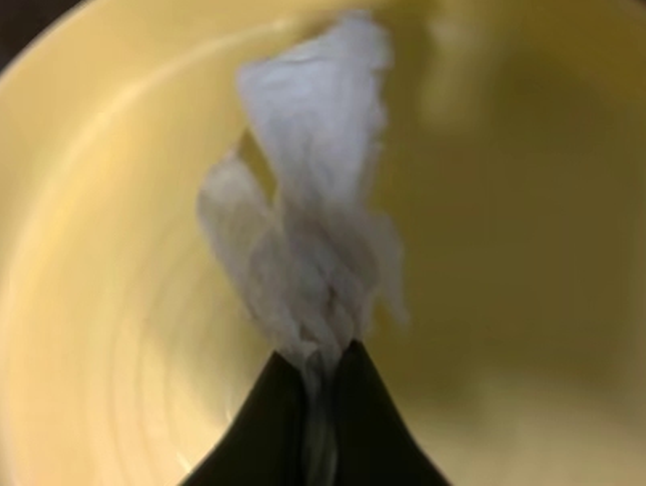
Input: Which way should you move, and how far in each direction, so you point directly at the yellow plate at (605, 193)? No need to be exact.
Output: 62 millimetres to the right, 26 millimetres up
Input: I want to know how far the yellow plate is from the camera. No need to be exact.
Output: about 110 millimetres
